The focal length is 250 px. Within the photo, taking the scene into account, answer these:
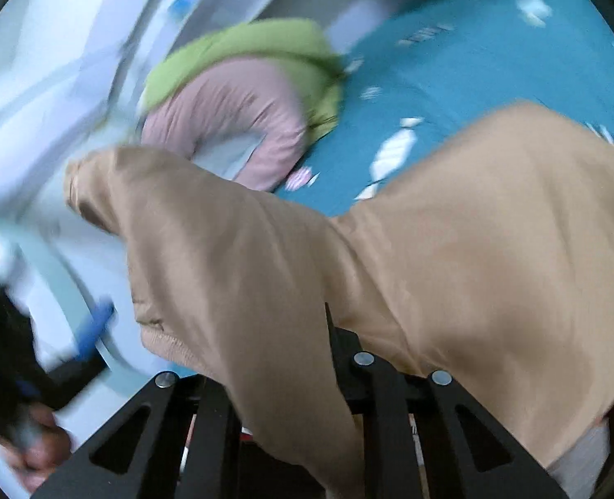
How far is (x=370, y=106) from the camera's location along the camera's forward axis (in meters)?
0.48

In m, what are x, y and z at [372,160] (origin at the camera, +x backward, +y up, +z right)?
(-0.406, 0.151, 0.113)

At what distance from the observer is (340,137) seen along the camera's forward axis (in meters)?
0.53

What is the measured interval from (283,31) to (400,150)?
581 millimetres

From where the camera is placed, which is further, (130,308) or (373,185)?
(130,308)

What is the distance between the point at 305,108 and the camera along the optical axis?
581 millimetres

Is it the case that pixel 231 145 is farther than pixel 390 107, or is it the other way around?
pixel 231 145

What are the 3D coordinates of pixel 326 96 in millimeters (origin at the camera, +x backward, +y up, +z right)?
(-636, 440, 60)

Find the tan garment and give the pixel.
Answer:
[464,226]

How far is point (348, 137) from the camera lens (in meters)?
0.50

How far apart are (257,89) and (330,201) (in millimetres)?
340

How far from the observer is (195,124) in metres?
0.56

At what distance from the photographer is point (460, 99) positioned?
280mm

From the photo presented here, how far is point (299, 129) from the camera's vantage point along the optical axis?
22.12 inches

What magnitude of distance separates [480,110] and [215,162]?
0.66 m

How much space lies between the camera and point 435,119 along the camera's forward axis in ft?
1.03

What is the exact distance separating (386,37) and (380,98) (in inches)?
15.41
